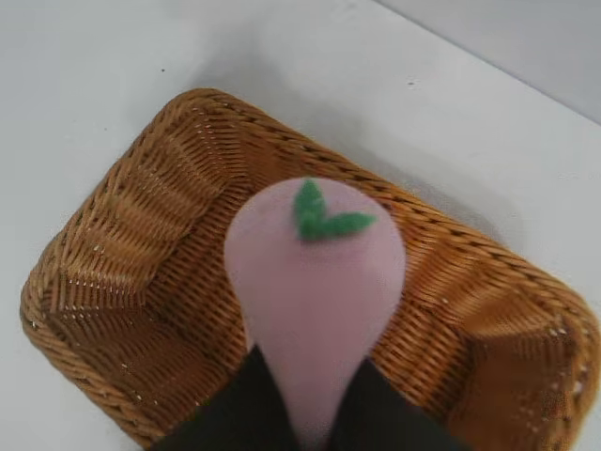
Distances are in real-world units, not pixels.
A straight line from the spot at (445, 99) to the spot at (80, 186) would be 0.319 m long.
A straight line from the spot at (78, 70) to the spot at (408, 317) would be 0.376 m long.
A straight line from the spot at (416, 49) to the spot at (439, 211) would be 0.187 m long.
The camera is separated from the spot at (80, 186) by 0.421 m.
